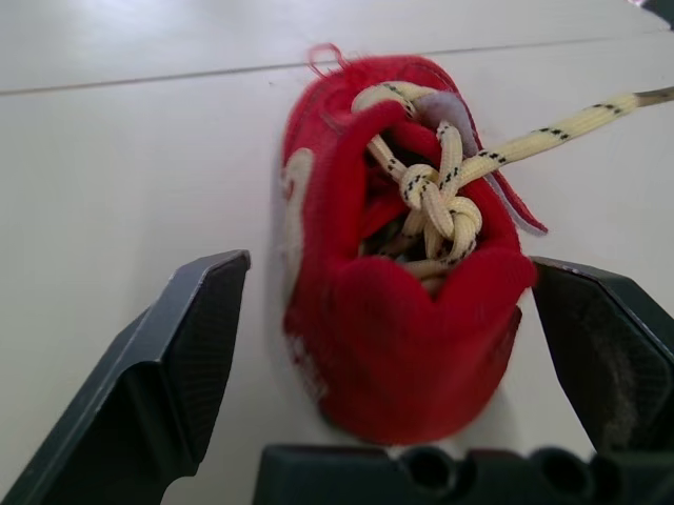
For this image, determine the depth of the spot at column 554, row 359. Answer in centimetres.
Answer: 8.8 cm
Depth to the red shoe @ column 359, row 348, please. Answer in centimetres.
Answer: 7.9 cm
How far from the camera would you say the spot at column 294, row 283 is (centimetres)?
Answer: 9.5 cm
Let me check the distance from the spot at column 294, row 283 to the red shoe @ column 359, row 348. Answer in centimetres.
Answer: 2.4 cm
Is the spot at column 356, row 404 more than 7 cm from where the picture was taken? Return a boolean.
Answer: true
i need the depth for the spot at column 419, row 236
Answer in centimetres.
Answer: 9.7 cm
